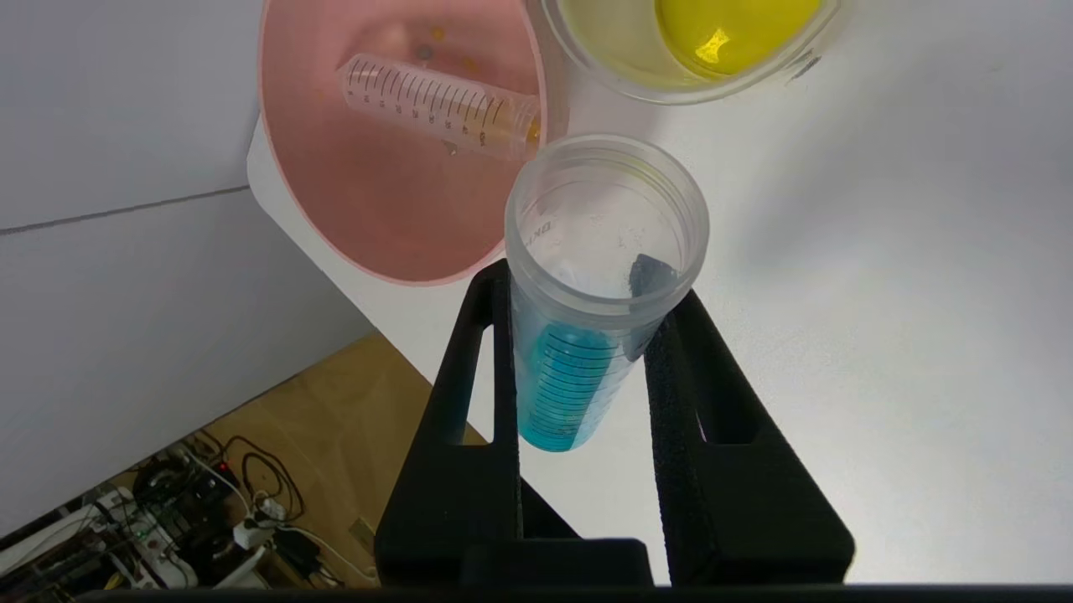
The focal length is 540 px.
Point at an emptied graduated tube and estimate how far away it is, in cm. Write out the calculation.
Position in the image: (479, 115)
Endpoints: (431, 135), (447, 74)
Size in the image = √((447 − 431)² + (135 − 74)²) = 63 px
Actual size ≈ 2.7 cm
Depth = focal length × actual size ÷ size in the image = 540 × 2.7 ÷ 63 = 23.1 cm
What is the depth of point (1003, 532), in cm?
23.5
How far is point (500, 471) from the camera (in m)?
0.077
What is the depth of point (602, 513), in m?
0.344
